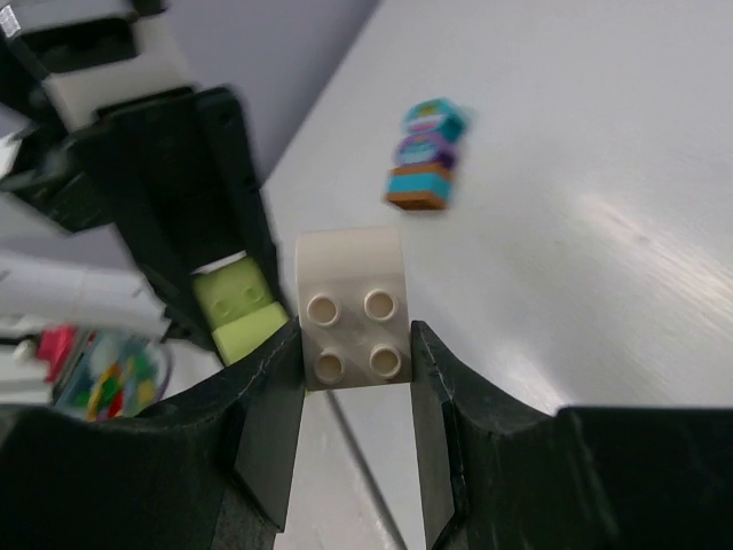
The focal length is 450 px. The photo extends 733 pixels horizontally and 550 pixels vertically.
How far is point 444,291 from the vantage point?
435mm

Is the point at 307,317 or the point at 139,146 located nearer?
the point at 307,317

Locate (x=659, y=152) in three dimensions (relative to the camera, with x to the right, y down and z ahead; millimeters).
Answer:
(211, -89, 330)

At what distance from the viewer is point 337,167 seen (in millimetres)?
634

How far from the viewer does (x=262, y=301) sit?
0.221 meters

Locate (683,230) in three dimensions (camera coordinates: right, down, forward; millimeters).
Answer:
(211, -29, 305)

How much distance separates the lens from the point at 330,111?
69.1cm

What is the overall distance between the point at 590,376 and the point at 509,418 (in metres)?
0.288

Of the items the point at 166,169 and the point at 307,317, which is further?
the point at 166,169

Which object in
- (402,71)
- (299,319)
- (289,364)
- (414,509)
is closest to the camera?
(289,364)

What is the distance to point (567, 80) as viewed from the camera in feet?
1.328

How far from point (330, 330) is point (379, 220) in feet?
1.336

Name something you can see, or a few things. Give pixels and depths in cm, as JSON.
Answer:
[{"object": "cream lego", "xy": [352, 301], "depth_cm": 13.7}]

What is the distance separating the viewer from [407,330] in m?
0.137

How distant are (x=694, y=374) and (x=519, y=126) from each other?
0.853 feet

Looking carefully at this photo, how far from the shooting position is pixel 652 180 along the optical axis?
32.8 centimetres

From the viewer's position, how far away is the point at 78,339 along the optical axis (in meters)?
1.274

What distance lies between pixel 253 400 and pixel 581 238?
33.2cm
